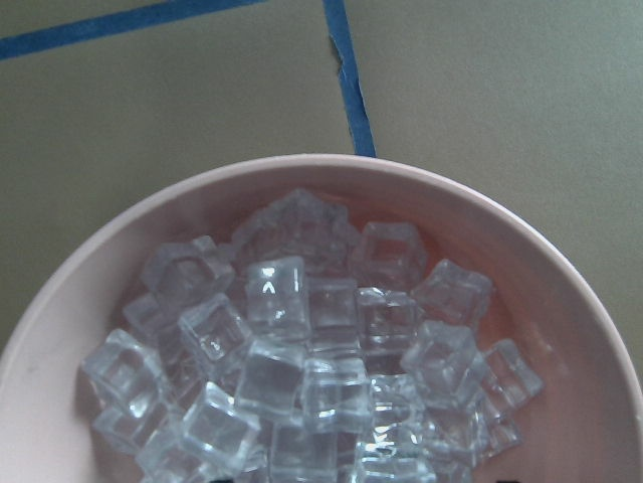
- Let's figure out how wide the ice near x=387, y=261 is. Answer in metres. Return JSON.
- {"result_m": 0.031}
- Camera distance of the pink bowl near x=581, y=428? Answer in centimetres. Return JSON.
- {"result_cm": 16.5}
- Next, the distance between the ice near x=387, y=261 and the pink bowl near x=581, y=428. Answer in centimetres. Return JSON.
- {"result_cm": 9.1}
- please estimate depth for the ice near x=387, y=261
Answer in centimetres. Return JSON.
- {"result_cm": 18.4}
